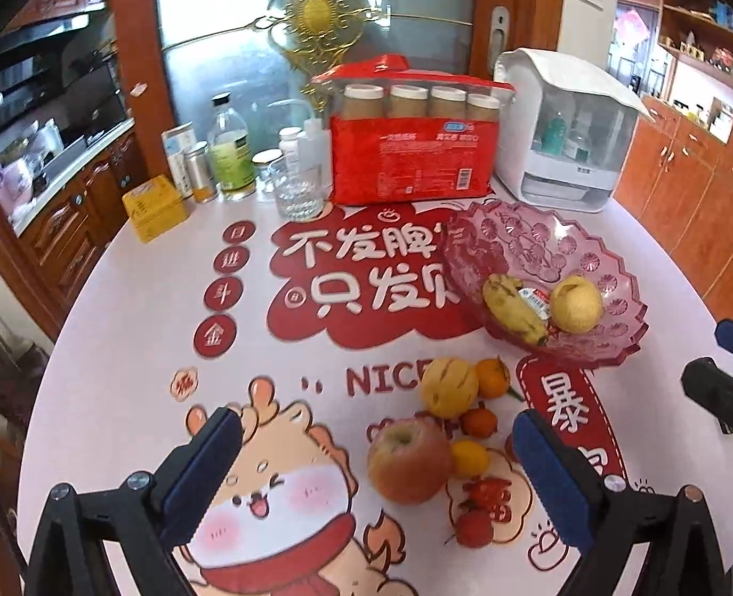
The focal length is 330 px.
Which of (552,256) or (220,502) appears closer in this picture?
(220,502)

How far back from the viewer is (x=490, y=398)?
28.8 centimetres

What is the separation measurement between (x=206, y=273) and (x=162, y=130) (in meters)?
0.375

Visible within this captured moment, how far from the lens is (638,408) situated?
273 mm

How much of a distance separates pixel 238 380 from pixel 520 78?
61.8 cm

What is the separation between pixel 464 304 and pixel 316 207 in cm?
28.3

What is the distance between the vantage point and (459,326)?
0.361 meters

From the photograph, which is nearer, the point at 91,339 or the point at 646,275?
the point at 91,339

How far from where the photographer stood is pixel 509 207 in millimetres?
423

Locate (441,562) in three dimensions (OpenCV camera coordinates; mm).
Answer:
(60, 210, 194)

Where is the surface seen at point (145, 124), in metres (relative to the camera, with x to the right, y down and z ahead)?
(-0.448, -0.363, 0.486)

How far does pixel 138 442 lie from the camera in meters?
0.255

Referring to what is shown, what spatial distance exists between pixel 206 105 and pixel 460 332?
24.63 inches

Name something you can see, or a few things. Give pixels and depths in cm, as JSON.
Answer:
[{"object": "table", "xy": [125, 305], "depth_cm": 38.4}]

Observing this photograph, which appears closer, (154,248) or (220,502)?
(220,502)

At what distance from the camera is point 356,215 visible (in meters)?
0.511

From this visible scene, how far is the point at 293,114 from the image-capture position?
561 millimetres

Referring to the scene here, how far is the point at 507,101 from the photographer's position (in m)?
0.467
